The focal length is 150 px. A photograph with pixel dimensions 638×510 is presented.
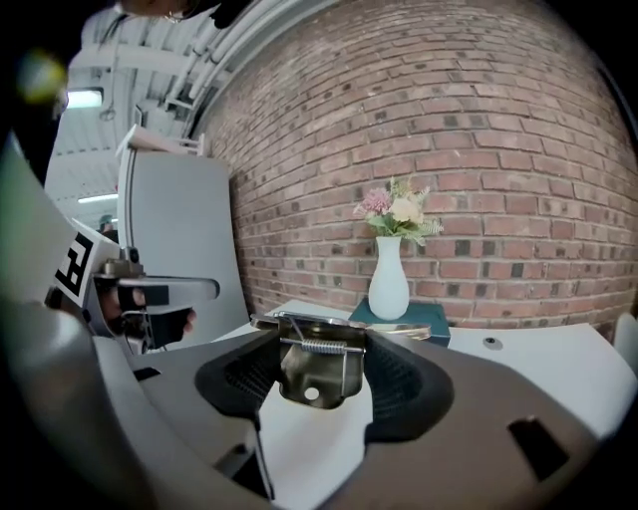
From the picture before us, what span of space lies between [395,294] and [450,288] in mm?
201

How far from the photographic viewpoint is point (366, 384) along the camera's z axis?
24.2 centimetres

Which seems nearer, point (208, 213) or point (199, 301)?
point (199, 301)

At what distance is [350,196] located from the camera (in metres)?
0.48

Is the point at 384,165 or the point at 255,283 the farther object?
the point at 255,283

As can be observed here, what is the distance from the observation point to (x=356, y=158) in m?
0.44

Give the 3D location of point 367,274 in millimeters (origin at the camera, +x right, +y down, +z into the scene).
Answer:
(148, 64, 493)

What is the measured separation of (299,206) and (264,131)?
493 mm

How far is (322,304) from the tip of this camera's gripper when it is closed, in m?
0.54

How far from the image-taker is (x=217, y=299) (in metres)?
0.74

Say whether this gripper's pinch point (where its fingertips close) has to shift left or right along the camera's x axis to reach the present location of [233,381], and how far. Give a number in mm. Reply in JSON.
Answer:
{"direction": "left", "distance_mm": 32}

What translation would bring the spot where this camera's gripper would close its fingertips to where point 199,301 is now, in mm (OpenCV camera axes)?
(-131, -1, 32)

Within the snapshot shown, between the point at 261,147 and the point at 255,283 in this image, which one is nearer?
the point at 261,147

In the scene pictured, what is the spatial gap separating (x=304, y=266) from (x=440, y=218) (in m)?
0.51

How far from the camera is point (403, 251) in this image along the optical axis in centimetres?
42.1

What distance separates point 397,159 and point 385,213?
231 millimetres

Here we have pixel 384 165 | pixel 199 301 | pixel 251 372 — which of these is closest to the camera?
pixel 251 372

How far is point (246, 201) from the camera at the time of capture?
78.8 centimetres

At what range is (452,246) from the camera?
1.132 ft

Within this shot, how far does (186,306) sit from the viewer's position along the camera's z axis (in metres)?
0.13

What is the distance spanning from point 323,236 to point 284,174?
0.34 meters

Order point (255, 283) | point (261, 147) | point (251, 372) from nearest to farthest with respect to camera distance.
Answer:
point (251, 372)
point (261, 147)
point (255, 283)

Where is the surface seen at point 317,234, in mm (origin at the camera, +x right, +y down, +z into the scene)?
(-22, -80, 571)

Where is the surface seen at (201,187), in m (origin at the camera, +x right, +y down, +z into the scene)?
(-0.635, -0.355, 0.627)

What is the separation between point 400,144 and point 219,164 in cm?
90.3

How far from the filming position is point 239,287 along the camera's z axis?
0.86 m

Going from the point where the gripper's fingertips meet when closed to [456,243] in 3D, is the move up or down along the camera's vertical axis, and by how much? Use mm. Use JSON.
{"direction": "up", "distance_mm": 86}
